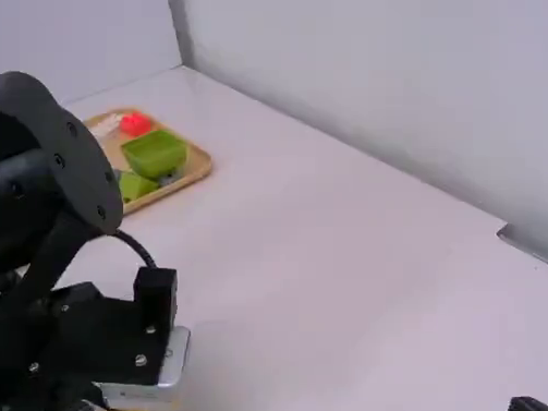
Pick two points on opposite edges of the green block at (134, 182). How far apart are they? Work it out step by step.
True size ≈ 3.2 cm
Edge pixels: (130, 172), (141, 195)
Apparent size = √((141 - 130)² + (195 - 172)²) = 25 px
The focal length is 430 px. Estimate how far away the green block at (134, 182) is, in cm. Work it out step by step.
Depth = focal length × true size / apparent size = 430 × 3.2 / 25 = 55.0 cm
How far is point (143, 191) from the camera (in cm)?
51.7
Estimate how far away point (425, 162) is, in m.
0.554
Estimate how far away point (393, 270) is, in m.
0.428
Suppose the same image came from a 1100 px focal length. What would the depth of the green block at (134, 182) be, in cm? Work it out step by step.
Depth = focal length × true size / apparent size = 1100 × 3.2 / 25 = 140.8 cm
